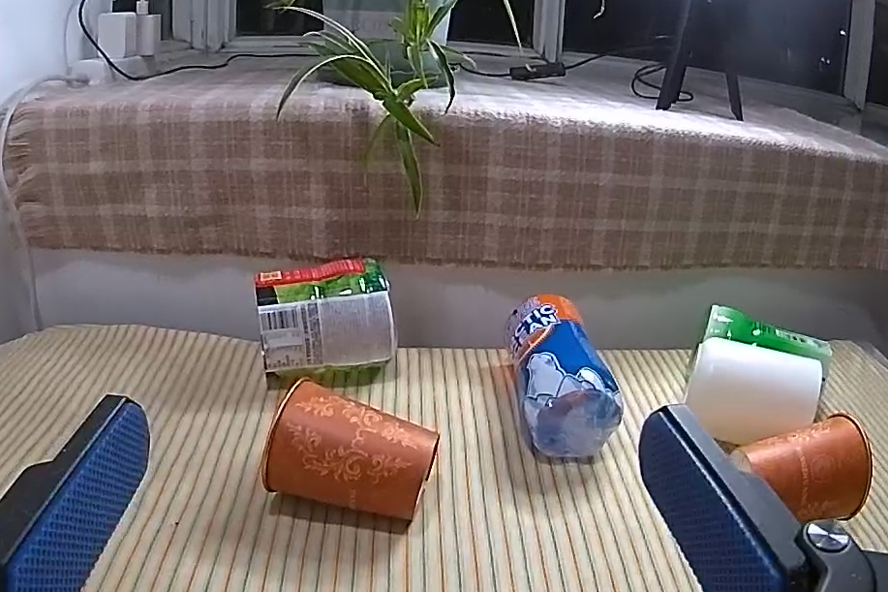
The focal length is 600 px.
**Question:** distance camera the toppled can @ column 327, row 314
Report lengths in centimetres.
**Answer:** 42 cm or so.

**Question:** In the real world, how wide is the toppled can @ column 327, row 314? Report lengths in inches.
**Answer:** 4 in wide.

